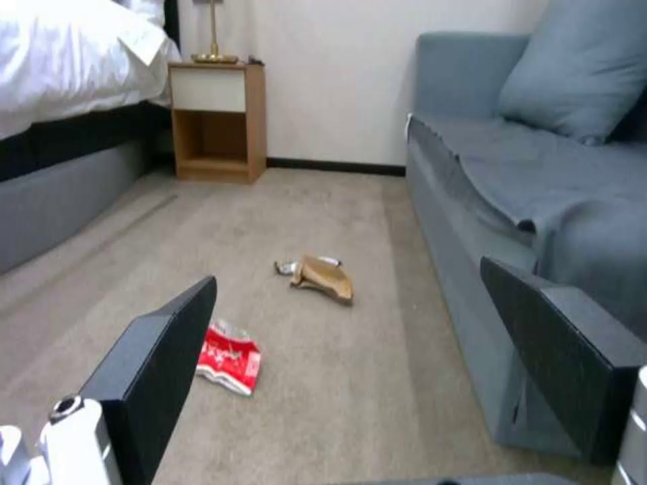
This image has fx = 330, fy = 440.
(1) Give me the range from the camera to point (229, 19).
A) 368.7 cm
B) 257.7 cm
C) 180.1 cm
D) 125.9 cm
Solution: C
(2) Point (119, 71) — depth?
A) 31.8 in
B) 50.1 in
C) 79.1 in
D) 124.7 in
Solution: B
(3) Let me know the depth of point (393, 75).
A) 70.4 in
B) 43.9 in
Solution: A
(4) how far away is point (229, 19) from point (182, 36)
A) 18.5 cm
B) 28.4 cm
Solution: B
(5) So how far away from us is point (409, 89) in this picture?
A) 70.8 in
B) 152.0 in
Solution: A
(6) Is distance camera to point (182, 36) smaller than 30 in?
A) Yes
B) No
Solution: B
